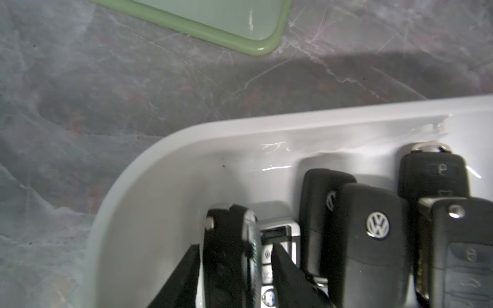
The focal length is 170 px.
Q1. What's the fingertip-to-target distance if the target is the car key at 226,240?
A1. Something like 13 millimetres.

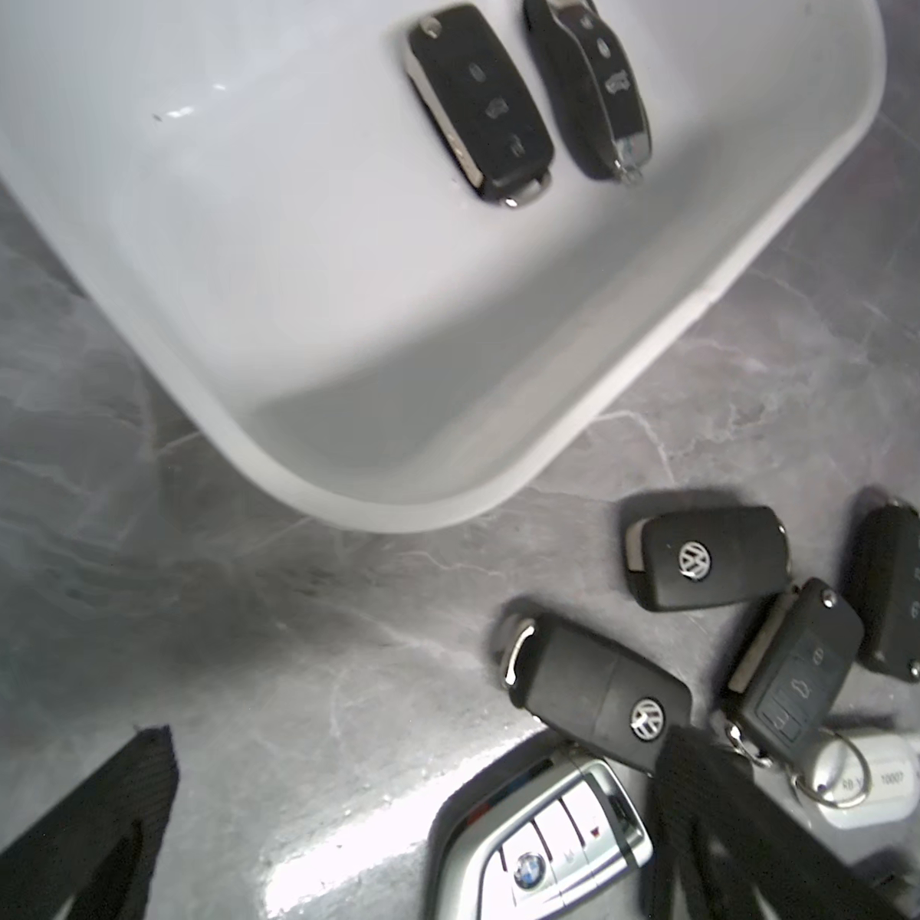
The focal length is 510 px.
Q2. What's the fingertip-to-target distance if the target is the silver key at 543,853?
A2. Something like 108 millimetres.

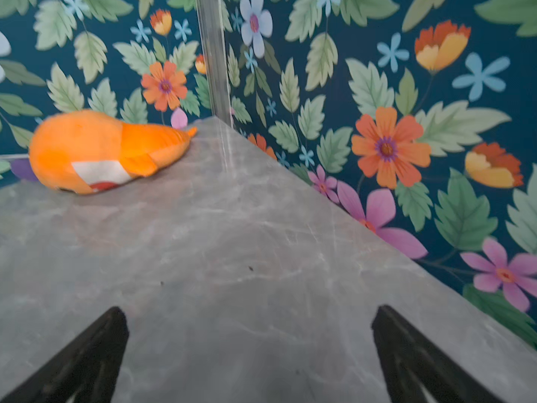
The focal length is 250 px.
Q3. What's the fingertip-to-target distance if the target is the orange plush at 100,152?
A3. Something like 284 millimetres.

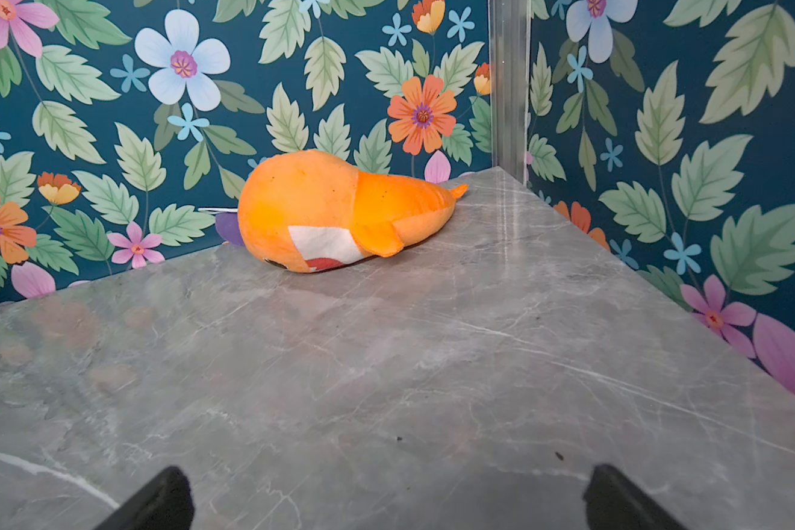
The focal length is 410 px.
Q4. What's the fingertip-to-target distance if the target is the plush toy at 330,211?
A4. Something like 248 millimetres.

